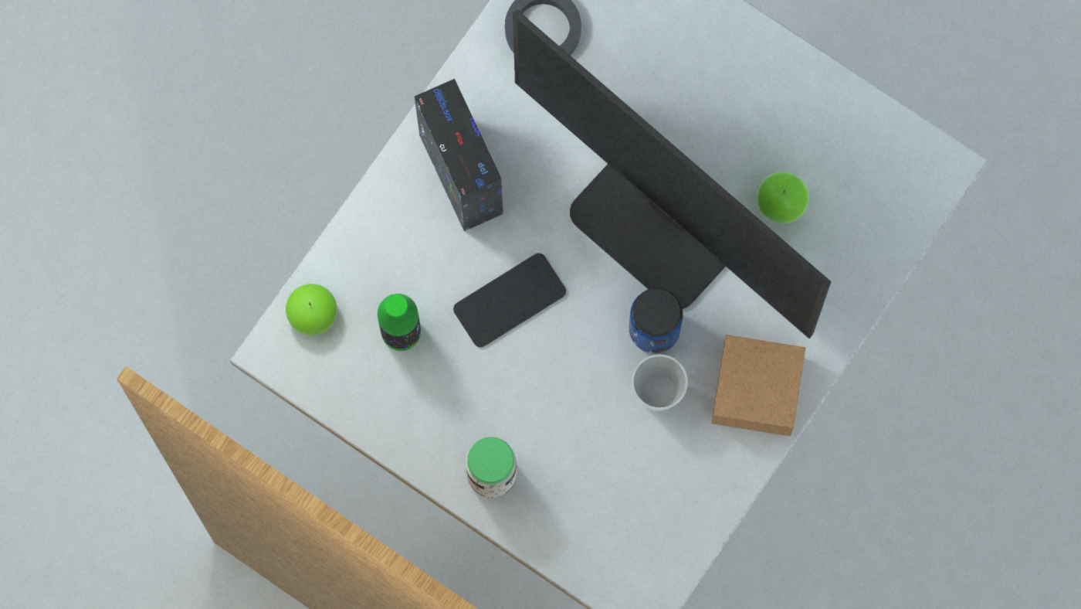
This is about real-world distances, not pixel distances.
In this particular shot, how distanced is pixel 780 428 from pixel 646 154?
0.452 metres

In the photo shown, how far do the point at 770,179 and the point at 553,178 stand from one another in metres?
0.308

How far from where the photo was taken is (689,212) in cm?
497.1

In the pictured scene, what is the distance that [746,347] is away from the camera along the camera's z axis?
506.6 centimetres

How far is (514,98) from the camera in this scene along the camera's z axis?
521.0 centimetres

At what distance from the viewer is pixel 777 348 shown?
506.6cm

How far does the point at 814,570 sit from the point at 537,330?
1010mm

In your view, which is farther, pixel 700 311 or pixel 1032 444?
pixel 1032 444

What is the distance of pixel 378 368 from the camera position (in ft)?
16.825

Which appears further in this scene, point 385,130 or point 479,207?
point 385,130

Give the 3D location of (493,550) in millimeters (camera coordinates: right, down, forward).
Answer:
(-75, 397, 5964)

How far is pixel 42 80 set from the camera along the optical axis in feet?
20.117

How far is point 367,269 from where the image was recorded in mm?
5158

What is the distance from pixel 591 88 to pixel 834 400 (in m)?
1.346

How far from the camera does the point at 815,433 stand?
6.003 m

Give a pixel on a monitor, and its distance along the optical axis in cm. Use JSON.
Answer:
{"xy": [660, 195], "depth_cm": 502.0}

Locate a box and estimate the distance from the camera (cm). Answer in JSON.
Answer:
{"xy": [459, 154], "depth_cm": 497.8}

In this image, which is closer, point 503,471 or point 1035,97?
point 503,471

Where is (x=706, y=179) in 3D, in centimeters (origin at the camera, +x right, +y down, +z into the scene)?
(21.4, -16.1, 475.5)
